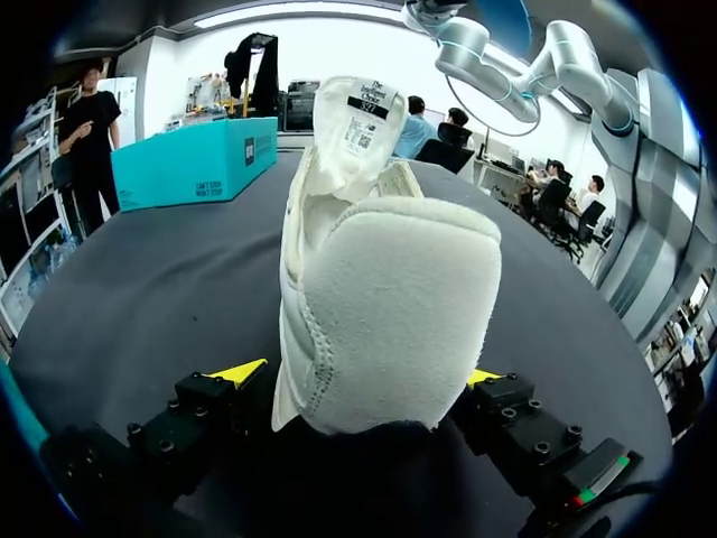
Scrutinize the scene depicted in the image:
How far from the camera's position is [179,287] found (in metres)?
0.175

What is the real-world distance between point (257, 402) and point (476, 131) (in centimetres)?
365.0

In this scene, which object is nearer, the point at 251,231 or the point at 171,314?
the point at 171,314

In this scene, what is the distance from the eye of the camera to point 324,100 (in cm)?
13.4

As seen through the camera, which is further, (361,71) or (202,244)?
(361,71)

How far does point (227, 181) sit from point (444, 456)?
0.424 meters

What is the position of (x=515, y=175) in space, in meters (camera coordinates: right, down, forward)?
(2.203, -1.372, 2.521)

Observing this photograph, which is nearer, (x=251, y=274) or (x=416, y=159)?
(x=251, y=274)

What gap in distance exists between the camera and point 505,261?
0.937 feet

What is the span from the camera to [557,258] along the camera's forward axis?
339 millimetres

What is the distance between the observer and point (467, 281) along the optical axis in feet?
0.149

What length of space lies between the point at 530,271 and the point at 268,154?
0.615 m

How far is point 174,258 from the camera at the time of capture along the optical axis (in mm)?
206

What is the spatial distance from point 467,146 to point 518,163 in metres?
2.167

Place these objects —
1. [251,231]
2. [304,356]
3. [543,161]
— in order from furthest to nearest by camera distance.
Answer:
1. [543,161]
2. [251,231]
3. [304,356]

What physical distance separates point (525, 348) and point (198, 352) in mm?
263

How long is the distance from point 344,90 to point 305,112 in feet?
8.672

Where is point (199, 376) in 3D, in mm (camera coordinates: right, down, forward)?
(-56, 36, 65)

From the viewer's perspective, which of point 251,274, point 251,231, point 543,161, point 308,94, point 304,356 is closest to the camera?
point 304,356

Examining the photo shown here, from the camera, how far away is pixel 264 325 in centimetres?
16.0

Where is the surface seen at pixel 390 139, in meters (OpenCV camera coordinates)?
(0.023, -0.091, 0.140)

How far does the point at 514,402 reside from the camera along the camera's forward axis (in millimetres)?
57

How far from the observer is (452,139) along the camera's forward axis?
1.420 metres
